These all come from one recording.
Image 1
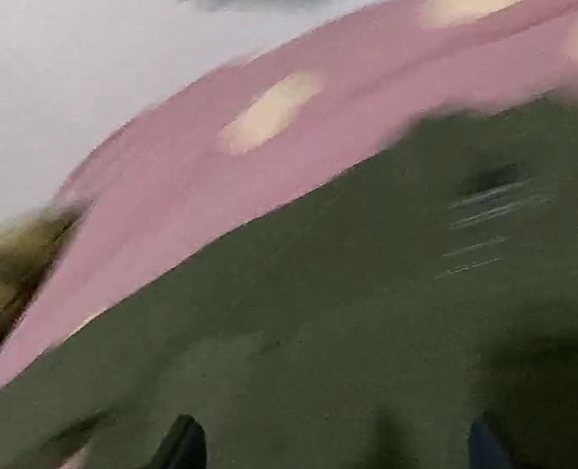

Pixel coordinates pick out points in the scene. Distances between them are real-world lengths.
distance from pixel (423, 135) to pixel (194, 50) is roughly 72.6cm
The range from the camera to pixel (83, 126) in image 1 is 125.7cm.
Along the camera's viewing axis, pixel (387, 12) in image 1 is 58.9cm out.
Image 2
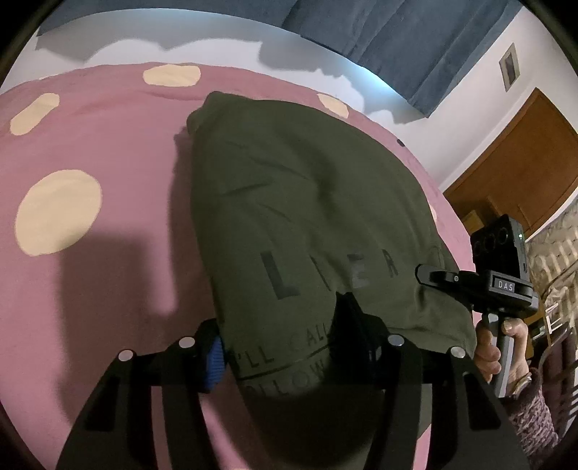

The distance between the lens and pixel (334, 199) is 14.3cm.
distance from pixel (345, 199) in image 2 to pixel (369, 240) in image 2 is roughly 3.2cm
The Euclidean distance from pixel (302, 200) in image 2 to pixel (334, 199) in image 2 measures 2.3cm.
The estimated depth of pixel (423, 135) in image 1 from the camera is 35.7cm.
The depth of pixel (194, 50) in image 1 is 96.5cm.
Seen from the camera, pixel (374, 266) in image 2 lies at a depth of 13.2cm.
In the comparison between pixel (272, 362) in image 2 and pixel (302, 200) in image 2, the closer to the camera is pixel (272, 362) in image 2.
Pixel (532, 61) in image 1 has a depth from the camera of 36.4cm.
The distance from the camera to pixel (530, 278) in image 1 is 23.9cm.
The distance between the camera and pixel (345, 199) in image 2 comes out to 14.6cm.
